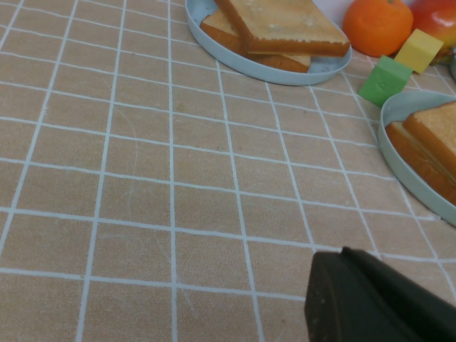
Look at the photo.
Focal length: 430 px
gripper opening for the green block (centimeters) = 4
